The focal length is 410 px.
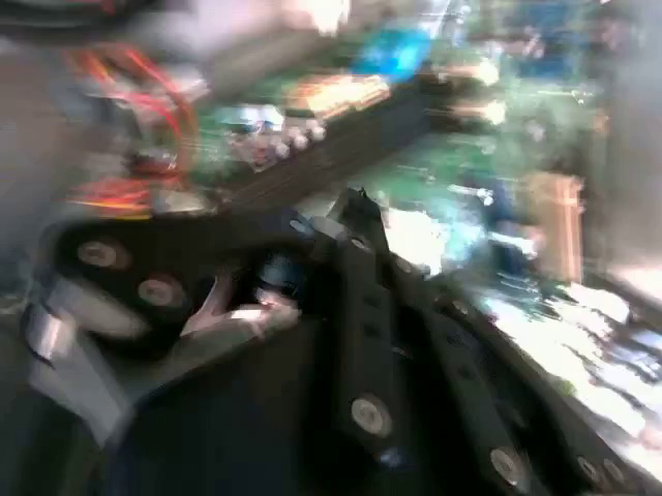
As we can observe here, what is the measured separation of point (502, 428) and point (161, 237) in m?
0.077

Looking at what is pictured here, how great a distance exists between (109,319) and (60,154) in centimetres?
16.6

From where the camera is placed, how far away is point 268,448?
5.9 cm

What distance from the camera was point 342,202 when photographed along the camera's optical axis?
15.6cm

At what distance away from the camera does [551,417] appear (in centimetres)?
8.9

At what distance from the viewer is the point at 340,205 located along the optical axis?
155 mm

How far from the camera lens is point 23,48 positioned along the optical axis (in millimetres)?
171

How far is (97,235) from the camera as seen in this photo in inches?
3.03

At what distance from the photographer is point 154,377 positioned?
0.225ft

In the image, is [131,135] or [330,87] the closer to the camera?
[131,135]

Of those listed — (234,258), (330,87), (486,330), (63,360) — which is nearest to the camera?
(63,360)

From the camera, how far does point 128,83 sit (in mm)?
193

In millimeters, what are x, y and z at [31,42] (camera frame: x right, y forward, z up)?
(-127, 172, 86)

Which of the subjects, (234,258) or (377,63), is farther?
(377,63)

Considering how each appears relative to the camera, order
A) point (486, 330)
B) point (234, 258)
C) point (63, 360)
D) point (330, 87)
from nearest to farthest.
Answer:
1. point (63, 360)
2. point (234, 258)
3. point (486, 330)
4. point (330, 87)

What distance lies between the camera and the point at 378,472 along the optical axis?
0.062 metres

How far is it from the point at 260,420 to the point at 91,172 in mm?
187

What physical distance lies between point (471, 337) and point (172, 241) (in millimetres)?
81

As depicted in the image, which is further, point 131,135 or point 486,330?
point 131,135

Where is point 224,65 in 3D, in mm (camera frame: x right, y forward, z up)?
(-53, 207, 92)

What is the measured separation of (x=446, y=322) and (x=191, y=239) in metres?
0.064

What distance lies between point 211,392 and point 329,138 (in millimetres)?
202

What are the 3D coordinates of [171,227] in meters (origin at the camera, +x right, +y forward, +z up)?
(-0.035, 0.089, 0.004)
